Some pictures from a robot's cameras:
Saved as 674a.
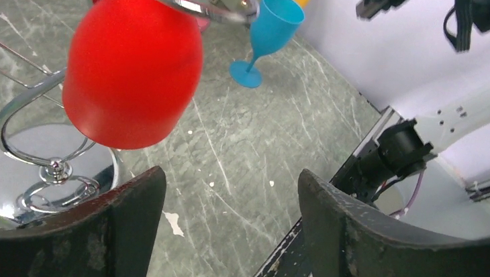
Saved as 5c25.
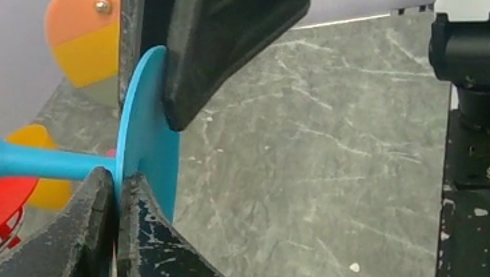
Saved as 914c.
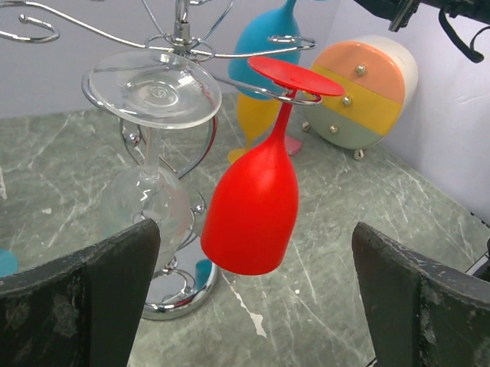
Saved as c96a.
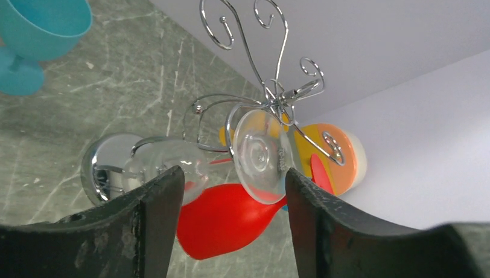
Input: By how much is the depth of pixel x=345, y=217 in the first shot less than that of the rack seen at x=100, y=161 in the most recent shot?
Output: 0.324 m
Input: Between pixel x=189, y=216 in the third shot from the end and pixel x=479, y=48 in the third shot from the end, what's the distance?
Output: 0.370 m
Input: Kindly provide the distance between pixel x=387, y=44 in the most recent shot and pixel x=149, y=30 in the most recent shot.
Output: 0.681 m
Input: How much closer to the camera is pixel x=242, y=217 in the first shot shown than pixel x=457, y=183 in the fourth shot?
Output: 0.303 m
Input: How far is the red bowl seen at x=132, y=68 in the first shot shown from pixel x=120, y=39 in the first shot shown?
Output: 0.015 m
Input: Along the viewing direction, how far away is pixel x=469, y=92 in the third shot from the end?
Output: 0.625 m
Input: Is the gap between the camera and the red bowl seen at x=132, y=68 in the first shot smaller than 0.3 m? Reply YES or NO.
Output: YES
